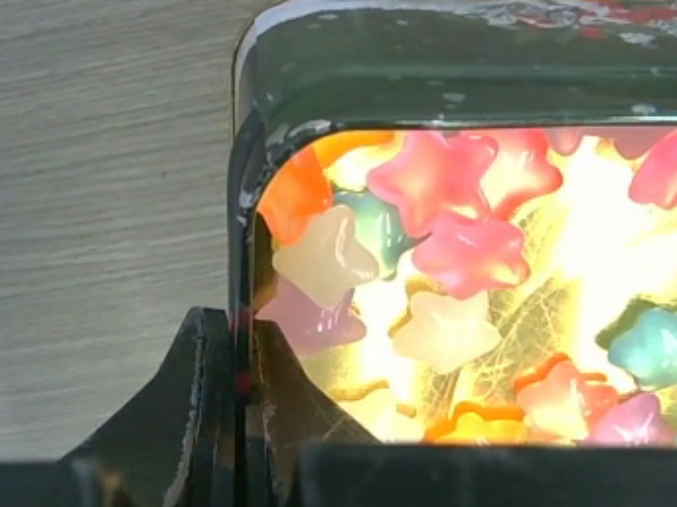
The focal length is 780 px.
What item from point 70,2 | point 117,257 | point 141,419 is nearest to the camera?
point 141,419

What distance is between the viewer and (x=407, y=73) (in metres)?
0.121

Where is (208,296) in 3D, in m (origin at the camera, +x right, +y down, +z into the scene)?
(-0.052, 0.017, 0.303)

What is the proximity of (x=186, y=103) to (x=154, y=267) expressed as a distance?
0.212 ft

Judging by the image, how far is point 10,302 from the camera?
29.4 cm

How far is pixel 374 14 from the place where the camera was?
13.9 centimetres

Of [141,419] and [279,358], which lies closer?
[141,419]

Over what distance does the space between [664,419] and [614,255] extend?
4.5 centimetres

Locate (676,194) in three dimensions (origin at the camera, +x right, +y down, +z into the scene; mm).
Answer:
(66, -12, 159)

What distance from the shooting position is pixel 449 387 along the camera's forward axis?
17.0 cm

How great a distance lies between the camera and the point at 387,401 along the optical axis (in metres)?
0.168

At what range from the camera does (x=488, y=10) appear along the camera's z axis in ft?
0.469

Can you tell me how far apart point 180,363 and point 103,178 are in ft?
0.633

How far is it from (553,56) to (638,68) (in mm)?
13

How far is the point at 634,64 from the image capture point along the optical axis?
12.6 centimetres

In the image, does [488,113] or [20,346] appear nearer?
[488,113]

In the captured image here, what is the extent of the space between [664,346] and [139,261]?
191 mm

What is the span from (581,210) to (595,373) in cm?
3.9

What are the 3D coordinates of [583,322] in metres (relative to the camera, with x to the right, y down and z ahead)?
(0.051, 0.014, 0.169)

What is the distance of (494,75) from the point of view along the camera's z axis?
122 millimetres

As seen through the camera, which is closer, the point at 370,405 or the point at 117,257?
the point at 370,405

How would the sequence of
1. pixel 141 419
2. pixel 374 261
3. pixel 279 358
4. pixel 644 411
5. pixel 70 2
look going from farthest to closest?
pixel 70 2
pixel 644 411
pixel 374 261
pixel 279 358
pixel 141 419

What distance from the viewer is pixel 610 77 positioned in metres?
0.123
